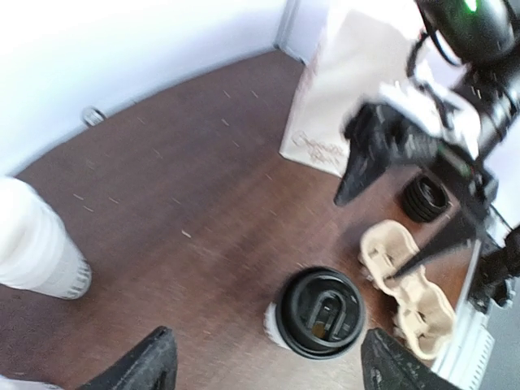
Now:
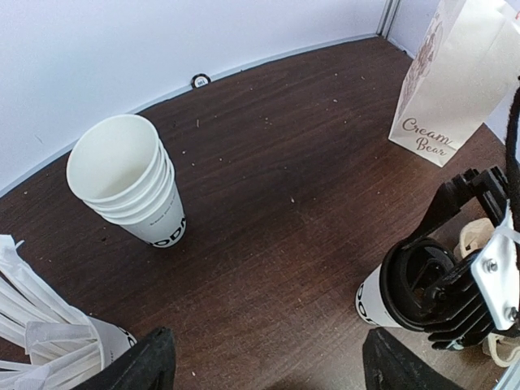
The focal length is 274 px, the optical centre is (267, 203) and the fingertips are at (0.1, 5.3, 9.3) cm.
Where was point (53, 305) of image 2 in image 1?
out of view
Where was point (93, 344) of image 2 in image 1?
out of view
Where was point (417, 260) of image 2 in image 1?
[310, 295]
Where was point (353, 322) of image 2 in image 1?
[264, 346]
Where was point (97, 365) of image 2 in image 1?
out of view
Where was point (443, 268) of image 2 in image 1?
[340, 300]
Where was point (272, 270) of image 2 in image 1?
[177, 307]
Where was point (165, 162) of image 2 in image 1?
[50, 219]
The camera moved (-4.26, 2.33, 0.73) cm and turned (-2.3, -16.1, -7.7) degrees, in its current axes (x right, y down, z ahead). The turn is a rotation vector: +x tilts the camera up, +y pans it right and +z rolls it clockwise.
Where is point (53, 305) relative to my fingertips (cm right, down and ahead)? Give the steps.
Same point in image 1: out of view, so can't triangulate
Depth by eye ≈ 15.0 cm
Right of the camera ≈ -15.8 cm
Down from the camera ≈ 7.5 cm
Offset = (right, down, depth) − fingertips = (-15.8, 7.5, 15.0) − (0.1, 5.3, 9.3) = (-15.9, 2.2, 5.7) cm
Between the fingers? no
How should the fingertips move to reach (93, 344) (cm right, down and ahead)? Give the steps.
Same point in image 1: out of view, so can't triangulate
Depth by eye ≈ 17.4 cm
Right of the camera ≈ -14.4 cm
Down from the camera ≈ 11.6 cm
Offset = (right, down, depth) − fingertips = (-14.4, 11.6, 17.4) − (0.1, 5.3, 9.3) = (-14.5, 6.3, 8.1) cm
Between the fingers? no
